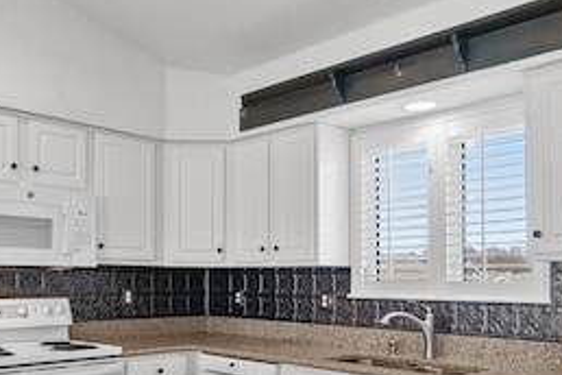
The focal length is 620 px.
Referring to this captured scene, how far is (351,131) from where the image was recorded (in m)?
3.72

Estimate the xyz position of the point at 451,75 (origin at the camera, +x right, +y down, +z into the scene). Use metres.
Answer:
(0.75, -0.48, 2.93)

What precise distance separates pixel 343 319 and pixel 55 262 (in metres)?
1.67

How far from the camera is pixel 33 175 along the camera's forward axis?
3.32 m

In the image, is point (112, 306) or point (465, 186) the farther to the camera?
point (112, 306)

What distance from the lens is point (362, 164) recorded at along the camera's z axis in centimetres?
367

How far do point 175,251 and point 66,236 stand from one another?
755 mm

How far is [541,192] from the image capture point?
8.32 ft

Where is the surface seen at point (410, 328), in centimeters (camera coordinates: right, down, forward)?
(69, 77, 332)

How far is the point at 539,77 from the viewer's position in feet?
8.61

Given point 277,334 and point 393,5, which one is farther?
point 277,334

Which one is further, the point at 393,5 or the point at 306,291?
the point at 306,291

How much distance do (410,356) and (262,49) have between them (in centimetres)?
193

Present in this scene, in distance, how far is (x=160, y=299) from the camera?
414cm

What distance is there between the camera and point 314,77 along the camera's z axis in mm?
3545

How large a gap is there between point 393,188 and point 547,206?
1.10 metres

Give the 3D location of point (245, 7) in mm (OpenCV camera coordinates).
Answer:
(-200, -907, 3398)

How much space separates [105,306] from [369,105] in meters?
2.02

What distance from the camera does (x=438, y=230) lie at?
3.28 m

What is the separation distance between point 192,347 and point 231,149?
1288mm

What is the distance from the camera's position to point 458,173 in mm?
3237
